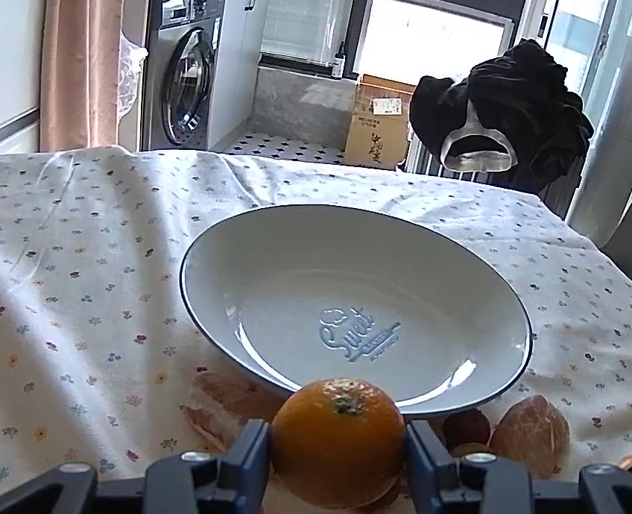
Question: Find the real distance, not the image one, between pixel (133, 16) and pixel (436, 279). Reply in plain English.
Answer: Approximately 146 centimetres.

Question: Can you tell how far pixel (345, 93) is from the camera? Reply in plain English.
Answer: Somewhere near 284 centimetres.

Question: Pixel (436, 385) — depth? Reply in plain English.
Answer: Close to 30 centimetres.

Question: depth of pixel (111, 332)
Reply in plain English.
Answer: Roughly 31 centimetres from the viewpoint.

Question: how far pixel (111, 332) from pixel (118, 87)
Reply in plain English.
Answer: Approximately 116 centimetres.

